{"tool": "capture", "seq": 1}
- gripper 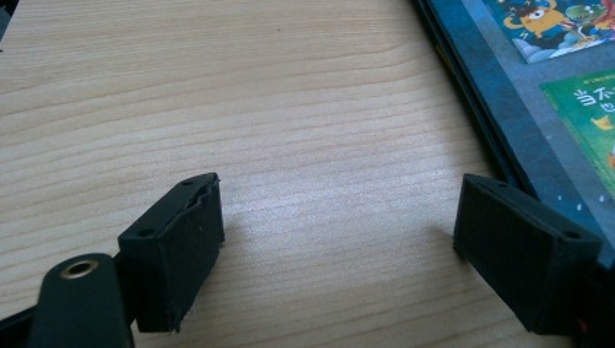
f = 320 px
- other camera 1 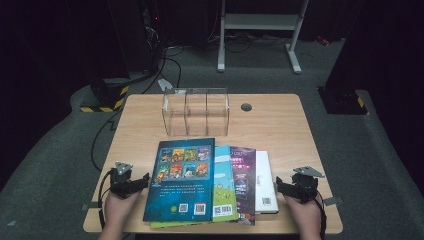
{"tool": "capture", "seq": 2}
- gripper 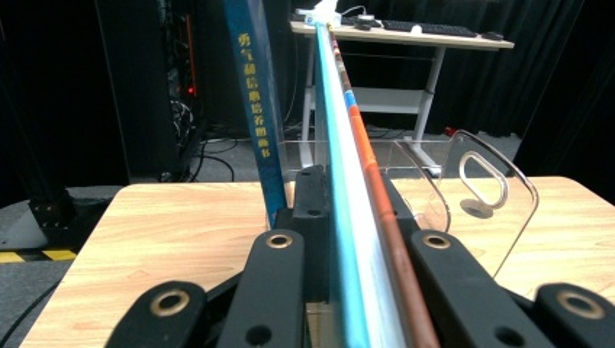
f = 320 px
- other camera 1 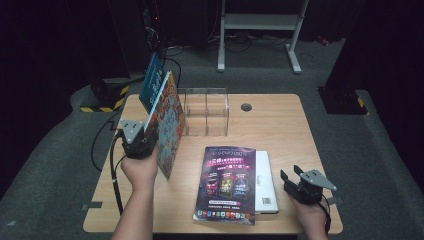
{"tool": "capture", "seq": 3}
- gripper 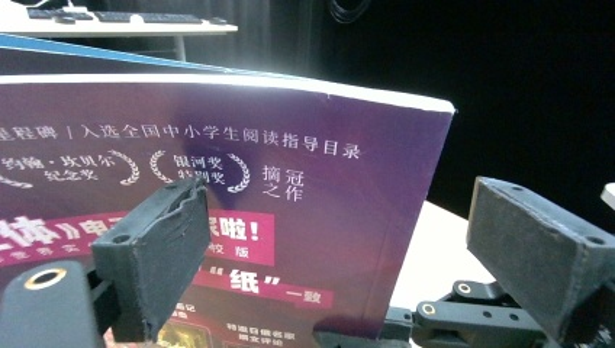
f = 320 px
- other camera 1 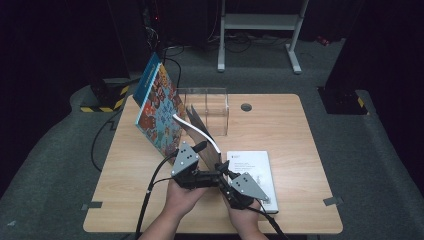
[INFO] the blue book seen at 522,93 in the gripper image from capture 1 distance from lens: 106 millimetres
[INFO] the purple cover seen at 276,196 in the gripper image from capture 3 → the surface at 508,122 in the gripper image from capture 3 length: 1108 millimetres
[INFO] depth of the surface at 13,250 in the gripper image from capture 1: 102 millimetres
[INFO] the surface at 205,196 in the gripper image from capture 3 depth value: 90 millimetres
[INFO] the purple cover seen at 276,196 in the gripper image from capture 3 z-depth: 93 millimetres
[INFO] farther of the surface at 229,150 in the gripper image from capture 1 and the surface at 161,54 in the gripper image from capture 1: The surface at 161,54 in the gripper image from capture 1
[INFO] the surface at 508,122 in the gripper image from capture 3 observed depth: 983 millimetres
